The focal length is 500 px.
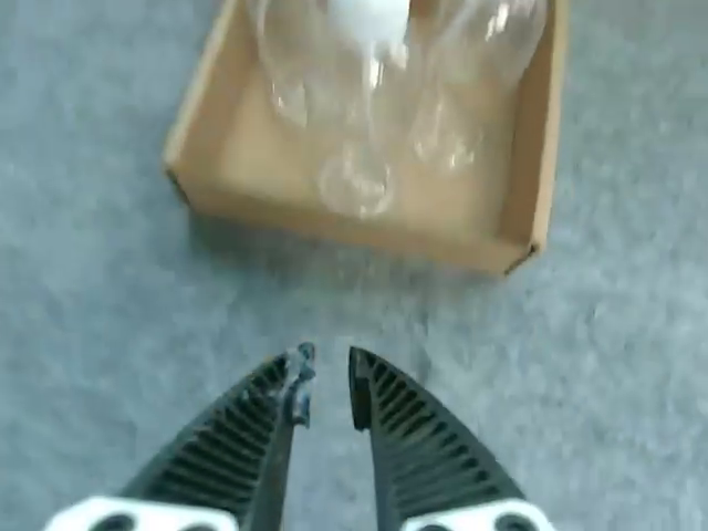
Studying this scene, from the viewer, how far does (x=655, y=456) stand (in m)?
0.203

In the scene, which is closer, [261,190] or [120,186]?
[261,190]

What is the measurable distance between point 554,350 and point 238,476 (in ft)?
0.548

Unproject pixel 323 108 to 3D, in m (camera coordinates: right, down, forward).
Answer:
(-0.022, -0.080, 0.253)

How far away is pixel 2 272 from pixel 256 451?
0.187 metres

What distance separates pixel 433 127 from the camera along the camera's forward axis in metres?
0.252

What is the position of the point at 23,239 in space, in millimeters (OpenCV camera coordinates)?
(-151, -12, 221)

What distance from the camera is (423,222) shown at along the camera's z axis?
0.765 ft

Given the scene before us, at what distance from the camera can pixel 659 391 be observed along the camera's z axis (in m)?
0.212

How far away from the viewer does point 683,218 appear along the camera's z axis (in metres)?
0.244

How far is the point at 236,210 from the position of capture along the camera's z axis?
216 millimetres

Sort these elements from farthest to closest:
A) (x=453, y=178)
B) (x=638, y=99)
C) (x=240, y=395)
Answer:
1. (x=638, y=99)
2. (x=453, y=178)
3. (x=240, y=395)

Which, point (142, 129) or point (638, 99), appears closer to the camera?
point (142, 129)

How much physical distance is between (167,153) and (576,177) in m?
0.190

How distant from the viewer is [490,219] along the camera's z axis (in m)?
0.235

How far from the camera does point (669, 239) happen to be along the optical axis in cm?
23.9

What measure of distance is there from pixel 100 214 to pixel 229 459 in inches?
7.03

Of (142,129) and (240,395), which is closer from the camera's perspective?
(240,395)

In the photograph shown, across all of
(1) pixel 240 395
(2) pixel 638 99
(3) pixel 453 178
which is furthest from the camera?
(2) pixel 638 99

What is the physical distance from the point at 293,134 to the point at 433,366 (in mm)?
130

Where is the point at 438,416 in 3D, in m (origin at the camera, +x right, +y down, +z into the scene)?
(0.014, 0.030, 0.100)

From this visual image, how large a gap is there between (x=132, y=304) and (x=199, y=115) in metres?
0.085

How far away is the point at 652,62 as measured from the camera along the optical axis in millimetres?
279
